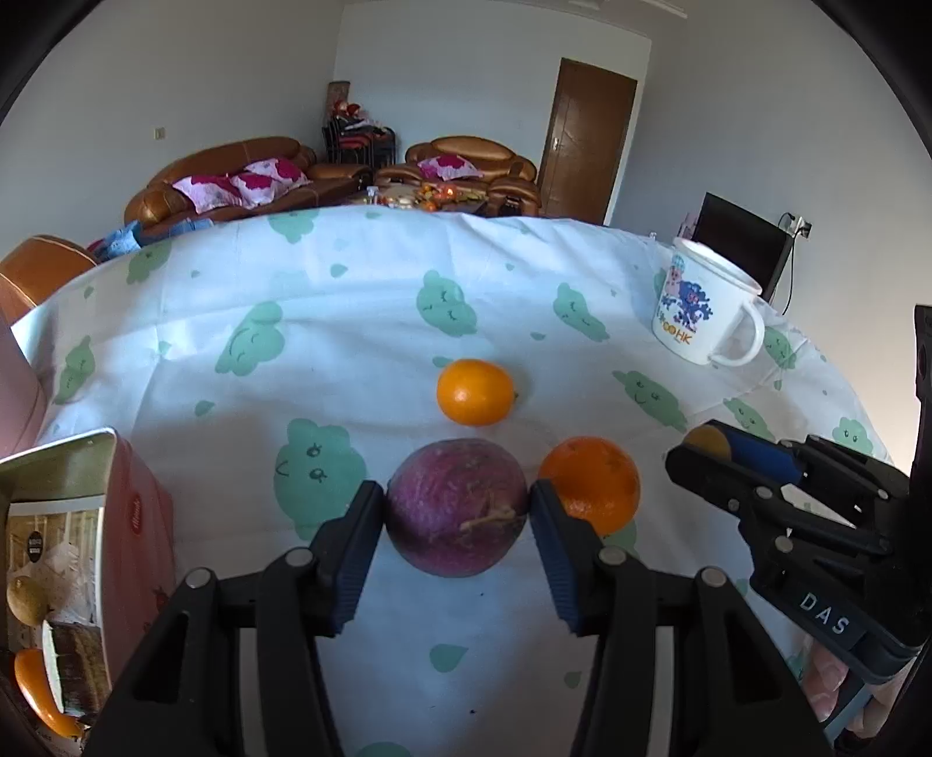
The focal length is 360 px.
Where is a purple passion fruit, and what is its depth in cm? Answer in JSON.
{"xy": [458, 506], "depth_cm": 9.8}
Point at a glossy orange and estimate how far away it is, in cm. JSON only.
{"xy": [592, 487], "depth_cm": 13.2}
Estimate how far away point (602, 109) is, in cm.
271.1
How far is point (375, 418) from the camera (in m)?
0.18
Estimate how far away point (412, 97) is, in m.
2.90
